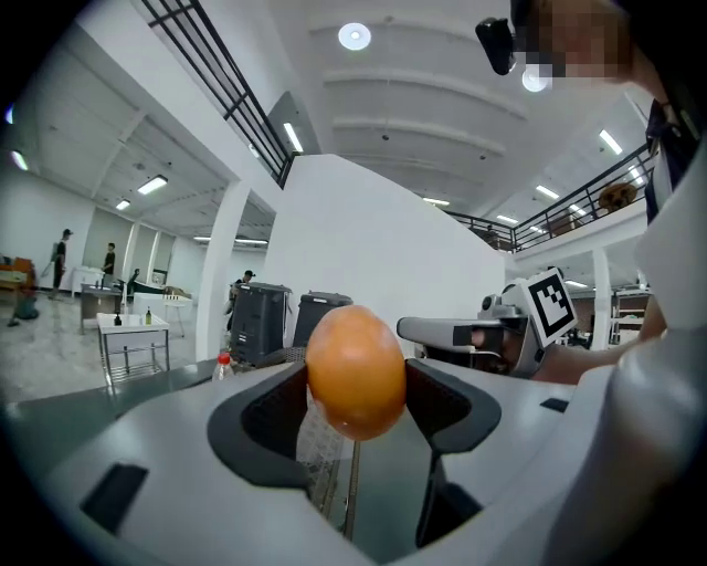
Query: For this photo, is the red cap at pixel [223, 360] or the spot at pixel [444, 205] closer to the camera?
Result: The red cap at pixel [223, 360]
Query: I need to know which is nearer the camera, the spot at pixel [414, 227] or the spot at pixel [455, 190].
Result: The spot at pixel [414, 227]
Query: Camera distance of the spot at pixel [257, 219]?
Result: About 3.46 m
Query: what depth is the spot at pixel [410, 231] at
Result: About 2.37 m
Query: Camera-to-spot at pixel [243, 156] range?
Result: About 1.55 m
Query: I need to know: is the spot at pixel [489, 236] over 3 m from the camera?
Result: Yes
